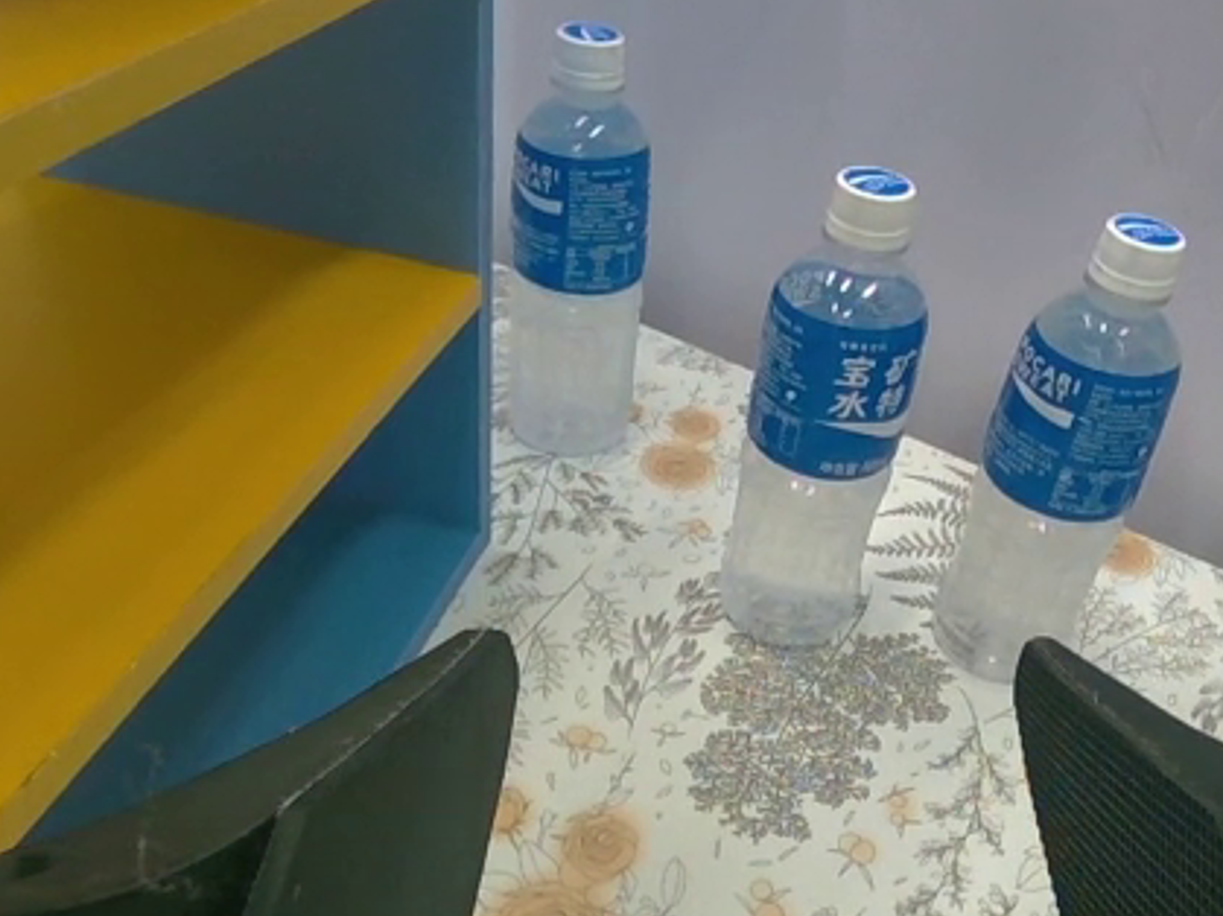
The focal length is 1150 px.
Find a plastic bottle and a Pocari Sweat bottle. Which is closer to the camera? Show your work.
Plastic bottle: pixel (579, 161), depth ~ 50.4 cm
Pocari Sweat bottle: pixel (845, 319), depth ~ 41.9 cm
Depths: 41.9 < 50.4
Closer to the camera: Pocari Sweat bottle
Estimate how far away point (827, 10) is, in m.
0.60
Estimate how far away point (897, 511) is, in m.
0.61
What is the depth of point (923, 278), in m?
0.65
